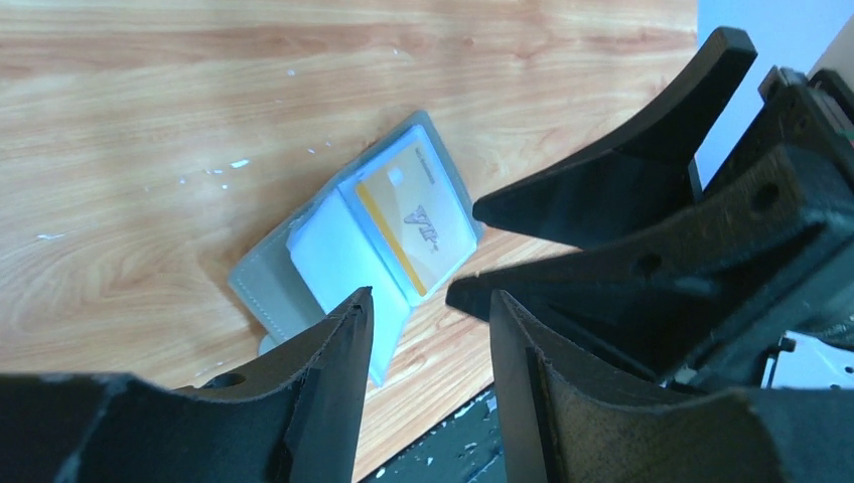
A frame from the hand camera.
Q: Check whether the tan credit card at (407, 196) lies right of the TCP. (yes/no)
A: no
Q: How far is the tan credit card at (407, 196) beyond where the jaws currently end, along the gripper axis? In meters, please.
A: Estimated 0.11 m.
